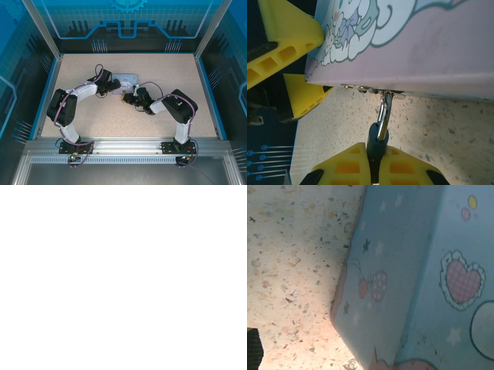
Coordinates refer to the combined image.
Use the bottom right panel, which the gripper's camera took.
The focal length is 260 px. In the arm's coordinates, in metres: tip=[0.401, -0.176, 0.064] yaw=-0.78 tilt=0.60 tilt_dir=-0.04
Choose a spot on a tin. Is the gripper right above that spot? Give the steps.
Tin: at (467, 223)
Where the gripper would land: (385, 342)
Gap right in the picture ≈ 0.018 m
Gap up in the picture ≈ 0.043 m
Picture right, in the arm's axes = (cos(yaw), sin(yaw)) = (cos(-0.78), sin(-0.78)) = (0.711, -0.703)
Picture up, in the arm's axes = (-sin(yaw), cos(yaw)) = (0.703, 0.711)
Move = gap right × picture right + gap up × picture up = 0.018 × (0.711, -0.703) + 0.043 × (0.703, 0.711) = (0.043, 0.018) m
New position = tip + move = (0.401, -0.176) + (0.043, 0.018) = (0.444, -0.158) m
Distance to move = √(0.043² + 0.018²) = 0.047 m
Lined up (within 0.02 m)? 0.047 ≥ 0.02, so no
